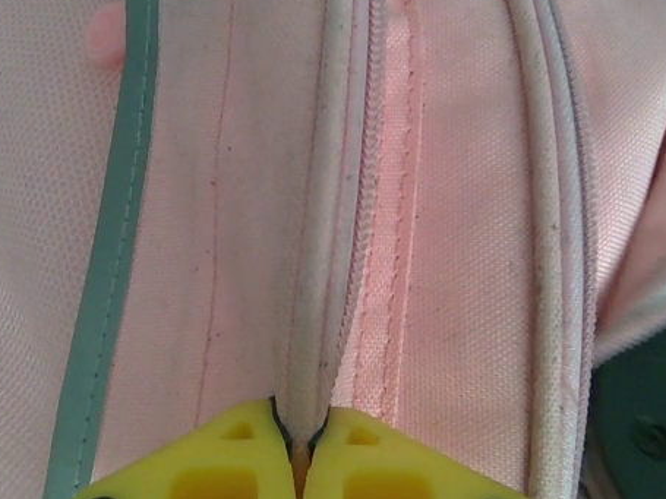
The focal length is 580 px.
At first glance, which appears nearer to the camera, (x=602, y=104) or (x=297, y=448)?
(x=297, y=448)

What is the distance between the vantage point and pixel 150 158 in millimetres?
122

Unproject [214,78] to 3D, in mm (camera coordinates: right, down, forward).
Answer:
(-25, -35, 117)

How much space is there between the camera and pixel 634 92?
12.9 cm

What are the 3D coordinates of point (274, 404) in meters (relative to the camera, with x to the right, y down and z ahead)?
(-0.009, 0.025, 0.093)

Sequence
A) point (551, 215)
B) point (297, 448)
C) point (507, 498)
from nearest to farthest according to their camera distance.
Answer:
point (507, 498) → point (297, 448) → point (551, 215)

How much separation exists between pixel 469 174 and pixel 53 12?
0.11 metres

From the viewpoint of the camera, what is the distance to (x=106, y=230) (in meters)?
0.12

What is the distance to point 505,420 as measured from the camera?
0.11m

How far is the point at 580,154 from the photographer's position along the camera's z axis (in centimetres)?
11.5

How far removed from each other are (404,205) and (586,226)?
0.04 metres

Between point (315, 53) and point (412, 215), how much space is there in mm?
37

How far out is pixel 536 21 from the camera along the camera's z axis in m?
0.12

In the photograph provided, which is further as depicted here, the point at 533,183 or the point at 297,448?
the point at 533,183

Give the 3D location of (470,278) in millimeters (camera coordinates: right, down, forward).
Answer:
(27, 6, 115)

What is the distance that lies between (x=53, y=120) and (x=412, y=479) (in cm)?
11.4

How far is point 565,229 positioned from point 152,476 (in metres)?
0.08

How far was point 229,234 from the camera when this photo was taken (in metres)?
0.11

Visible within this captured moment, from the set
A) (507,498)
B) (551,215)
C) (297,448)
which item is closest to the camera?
(507,498)

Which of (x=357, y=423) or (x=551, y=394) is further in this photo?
(x=551, y=394)

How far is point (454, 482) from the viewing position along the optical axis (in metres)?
0.07

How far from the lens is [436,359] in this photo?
11.4 cm
